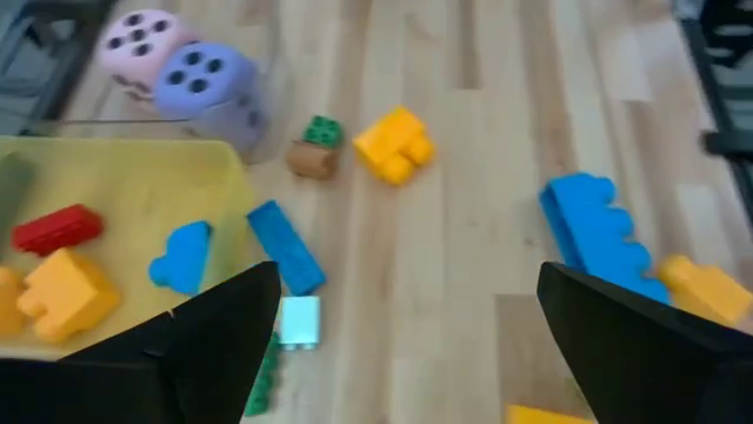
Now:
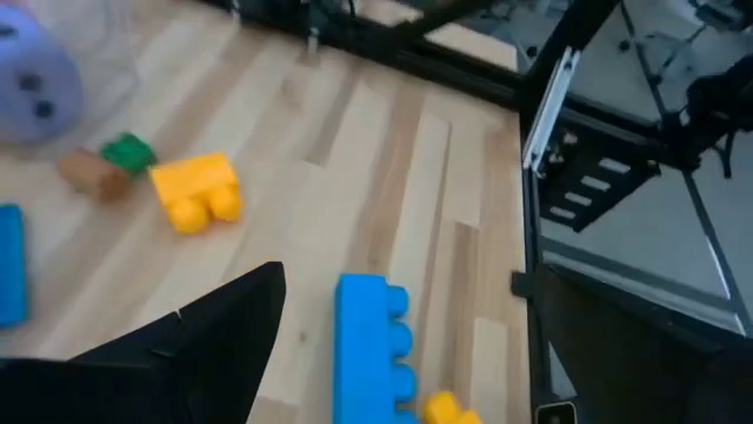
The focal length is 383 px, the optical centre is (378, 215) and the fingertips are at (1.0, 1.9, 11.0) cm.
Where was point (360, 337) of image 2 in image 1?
[589, 229]
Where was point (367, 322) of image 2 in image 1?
[588, 214]
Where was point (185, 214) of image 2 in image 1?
[396, 170]
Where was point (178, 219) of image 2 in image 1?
[391, 175]
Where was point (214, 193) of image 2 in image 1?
[412, 144]
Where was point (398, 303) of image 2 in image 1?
[607, 191]
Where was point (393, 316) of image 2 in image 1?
[606, 203]
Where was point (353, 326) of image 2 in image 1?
[579, 222]
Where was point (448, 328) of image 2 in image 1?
[653, 201]
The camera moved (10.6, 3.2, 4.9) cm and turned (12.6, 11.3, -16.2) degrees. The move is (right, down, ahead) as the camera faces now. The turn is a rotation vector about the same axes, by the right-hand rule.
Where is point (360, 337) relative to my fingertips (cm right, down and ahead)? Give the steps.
Same point in image 1: (589, 229)
Lens distortion: small
Corrected for the turn = (589, 229) rotated by (-12.6, -11.3, 16.2) degrees = (484, 357)
Shift in x = 484 − 360 = 124 px
Pixels from centre = 484 − 378 = 106 px
Depth = (focal length × move right − pixels from centre × move ahead) ÷ shift = (383 × 10.6 − 106 × 4.9) ÷ 124 = (4059.8 − 519.4) ÷ 124 = 3540.4 ÷ 124 = 28.6 cm
Right of the camera = (x − centre x) × depth ÷ focal length = (360 − 378) × 28.6 ÷ 383 = -1.3 cm
Down from the camera = (y − centre y) × depth ÷ focal length = (337 − 215) × 28.6 ÷ 383 = 9.1 cm
Offset = (right, down, depth) − fingertips = (-1.3, 9.1, 28.6) − (1.0, 1.9, 11.0) = (-2.3, 7.2, 17.6) cm
Between the fingers? no
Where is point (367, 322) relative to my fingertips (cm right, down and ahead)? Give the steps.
Same point in image 1: (588, 214)
Lens distortion: small
Corrected for the turn = (588, 214) rotated by (-12.6, -11.3, 16.2) degrees = (486, 342)
Shift in x = 486 − 367 = 119 px
Pixels from centre = 486 − 378 = 108 px
Depth = (focal length × move right − pixels from centre × move ahead) ÷ shift = (383 × 10.6 − 108 × 4.9) ÷ 119 = (4059.8 − 529.2) ÷ 119 = 3530.6 ÷ 119 = 29.7 cm
Right of the camera = (x − centre x) × depth ÷ focal length = (367 − 378) × 29.7 ÷ 383 = -0.9 cm
Down from the camera = (y − centre y) × depth ÷ focal length = (322 − 215) × 29.7 ÷ 383 = 8.3 cm
Offset = (right, down, depth) − fingertips = (-0.9, 8.3, 29.7) − (1.0, 1.9, 11.0) = (-1.9, 6.4, 18.7) cm
Between the fingers? no
